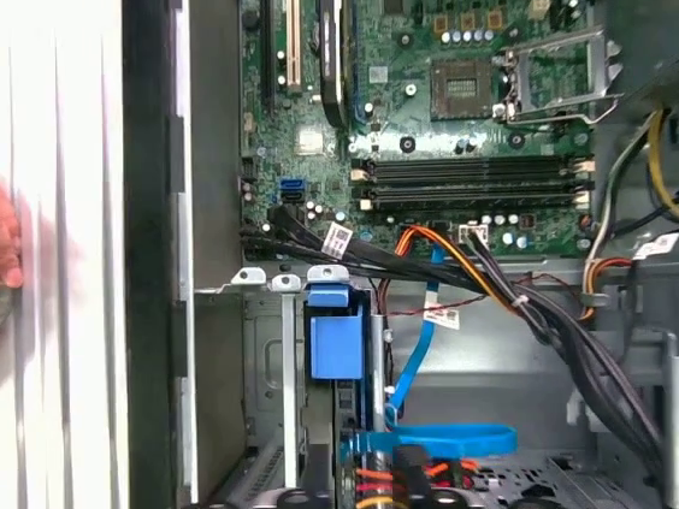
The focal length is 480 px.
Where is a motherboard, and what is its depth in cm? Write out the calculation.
Pixel: (384, 122)
Opposite edges: (243, 123), (588, 123)
Apparent size = 588 - 243 = 345 px
Actual size ≈ 23.9 cm
Distance = focal length × actual size / apparent size = 480 × 23.9 / 345 = 33.3 cm
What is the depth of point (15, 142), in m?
0.387
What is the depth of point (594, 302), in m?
0.297
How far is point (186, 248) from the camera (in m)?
0.197
